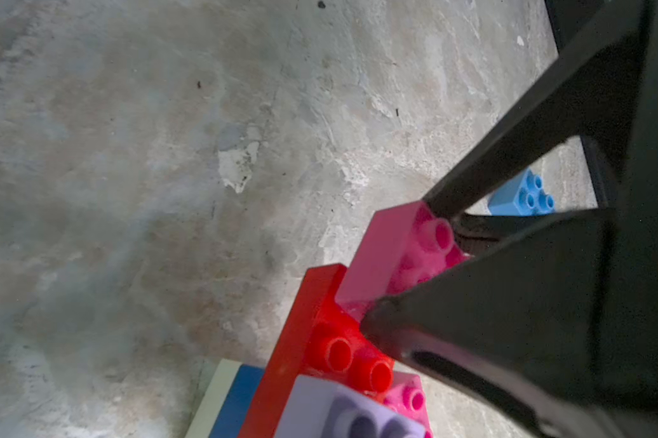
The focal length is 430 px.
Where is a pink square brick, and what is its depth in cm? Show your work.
Position in the image: (407, 251)
Edges: (341, 281), (446, 220)
Span in pixels = sqrt((446 - 341)^2 + (281 - 220)^2) = 121 px
Real span ≈ 3.3 cm
Depth = focal length * real span / span in pixels = 430 * 3.3 / 121 = 11.7 cm
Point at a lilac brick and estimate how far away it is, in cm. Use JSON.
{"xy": [331, 423], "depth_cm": 9.5}
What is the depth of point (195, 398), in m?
0.149
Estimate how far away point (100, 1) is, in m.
0.147
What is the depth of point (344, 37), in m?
0.211
